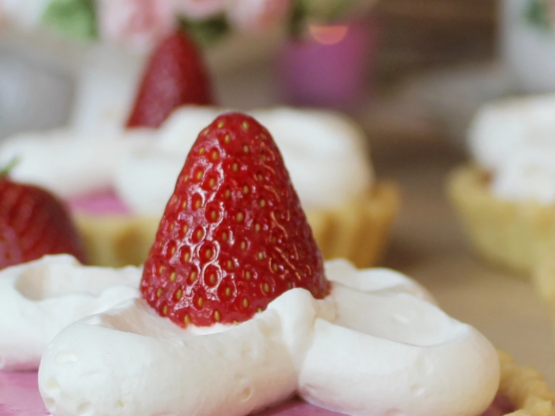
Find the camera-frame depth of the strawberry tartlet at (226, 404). 35.3 cm.
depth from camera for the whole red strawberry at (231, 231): 36.6 cm.
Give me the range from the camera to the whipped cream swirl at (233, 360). 35.3 cm.
